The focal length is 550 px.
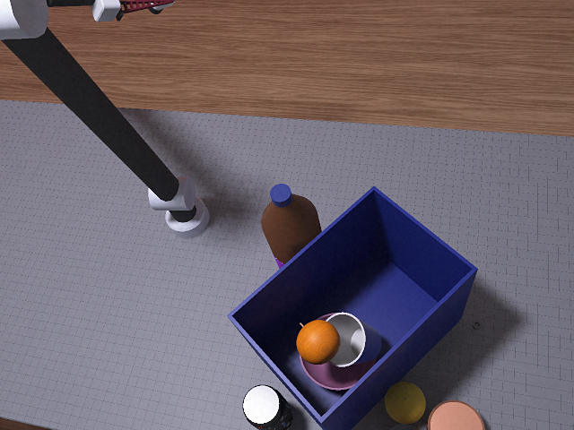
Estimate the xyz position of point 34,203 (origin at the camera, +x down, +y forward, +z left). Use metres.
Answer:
(-0.025, 1.238, 0.566)

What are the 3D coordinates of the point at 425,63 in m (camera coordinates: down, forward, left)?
(-0.585, 2.126, -0.533)

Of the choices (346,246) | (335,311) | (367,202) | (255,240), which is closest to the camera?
(367,202)

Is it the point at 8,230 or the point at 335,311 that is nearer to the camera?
the point at 335,311

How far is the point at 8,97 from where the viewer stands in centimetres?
242.0

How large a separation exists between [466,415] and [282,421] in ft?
0.933

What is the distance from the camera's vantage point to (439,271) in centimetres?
87.5

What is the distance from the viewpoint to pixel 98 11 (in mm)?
944

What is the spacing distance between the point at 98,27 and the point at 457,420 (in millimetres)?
2363

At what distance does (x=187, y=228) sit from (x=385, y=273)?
39.5 cm

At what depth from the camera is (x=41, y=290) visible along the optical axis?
1.124 metres

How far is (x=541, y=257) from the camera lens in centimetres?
98.8

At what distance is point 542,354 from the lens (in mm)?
908

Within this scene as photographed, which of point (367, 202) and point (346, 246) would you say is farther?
point (346, 246)

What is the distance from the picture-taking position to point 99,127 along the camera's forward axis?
780 millimetres

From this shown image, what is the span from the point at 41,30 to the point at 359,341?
655 mm

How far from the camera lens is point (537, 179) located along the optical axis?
106.3 centimetres

